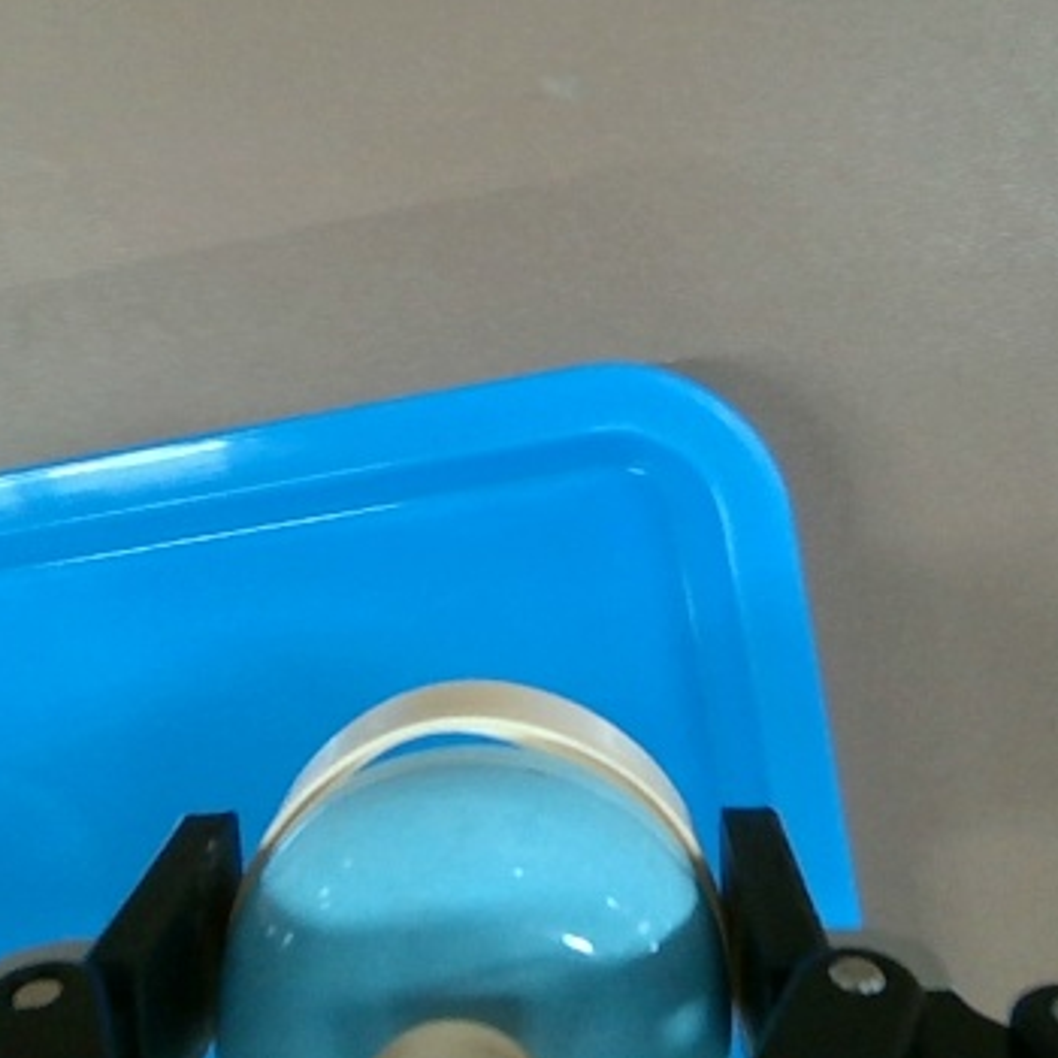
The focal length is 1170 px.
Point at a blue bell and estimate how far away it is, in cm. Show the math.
Location: (476, 917)
Edge pixels: (234, 915), (720, 915)
Size in the image = 720 - 234 = 486 px
True size ≈ 5.3 cm
Distance from the camera = focal length · true size / size in the image = 1170 · 5.3 / 486 = 12.8 cm
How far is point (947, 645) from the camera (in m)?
0.26
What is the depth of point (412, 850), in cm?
12.1
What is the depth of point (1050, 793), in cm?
26.4
